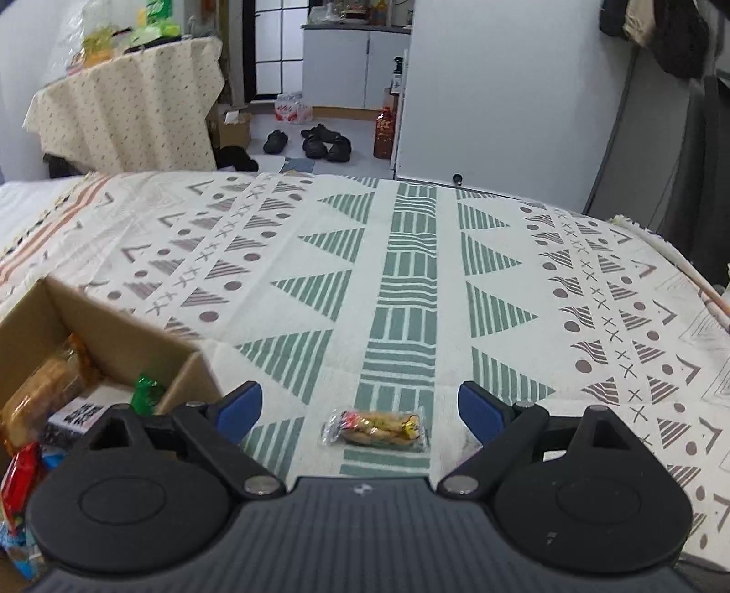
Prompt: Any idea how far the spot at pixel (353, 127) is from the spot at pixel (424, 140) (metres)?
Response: 0.977 m

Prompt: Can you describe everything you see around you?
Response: My black gripper with blue pads is over a white cloth patterned with green and grey shapes, where a small wrapped snack lies between the fingers. An open cardboard box of packaged items is on the left. Further back are a cloth-covered table, a tall white panel, and dark shoes on the floor near a doorway.

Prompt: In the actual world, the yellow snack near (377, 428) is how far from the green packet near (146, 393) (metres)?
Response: 0.135 m

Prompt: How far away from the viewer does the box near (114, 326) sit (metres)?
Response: 0.144 m

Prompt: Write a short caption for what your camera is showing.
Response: A robot gripper faces a small wrapped snack on a patterned cloth beside an open cardboard box.

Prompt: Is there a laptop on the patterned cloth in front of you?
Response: No, there isn't one.

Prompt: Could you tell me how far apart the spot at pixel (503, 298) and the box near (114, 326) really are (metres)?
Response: 0.308 m

